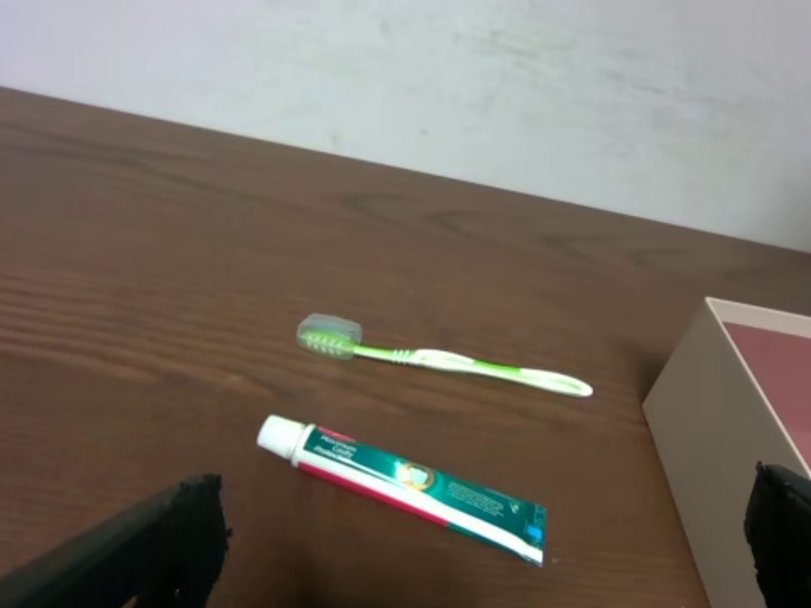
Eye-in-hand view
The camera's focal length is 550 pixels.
Operator: From the camera, how far is the green-and-white plastic toothbrush?
Robot: 33.3 cm
Operator: Would a 7 cm advance of the TCP along its approach vector fall short of the small white-capped toothpaste tube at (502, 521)? Return a boolean.
Robot: True
Operator: Side offset from my fingertips to the green-and-white plastic toothbrush?
Robot: Left: 8.9 cm
